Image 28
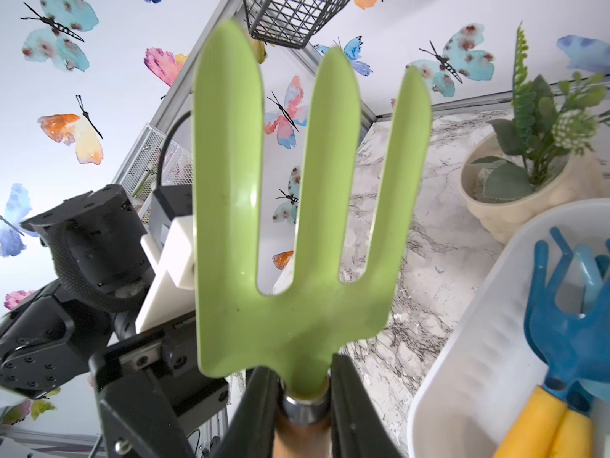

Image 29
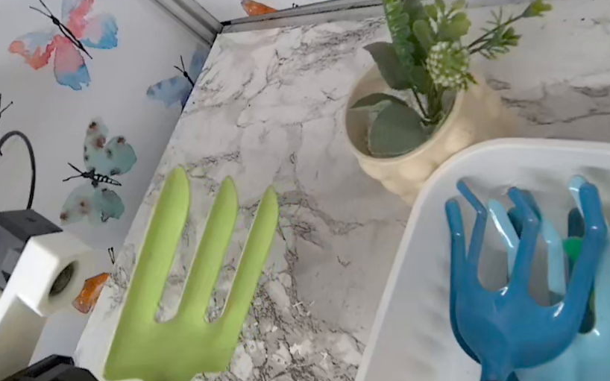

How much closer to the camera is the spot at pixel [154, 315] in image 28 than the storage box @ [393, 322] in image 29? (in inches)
7.3in.
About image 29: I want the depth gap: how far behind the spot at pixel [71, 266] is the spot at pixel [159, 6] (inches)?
19.1in.
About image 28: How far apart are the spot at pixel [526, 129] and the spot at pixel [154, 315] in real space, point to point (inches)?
12.4in.
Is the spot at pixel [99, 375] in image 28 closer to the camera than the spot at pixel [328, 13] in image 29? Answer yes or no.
Yes.
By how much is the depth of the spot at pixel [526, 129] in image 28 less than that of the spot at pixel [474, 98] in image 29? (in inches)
4.2in.
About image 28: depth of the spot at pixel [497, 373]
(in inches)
9.6in.
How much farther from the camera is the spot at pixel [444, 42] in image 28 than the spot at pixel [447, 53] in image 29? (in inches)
3.7in.
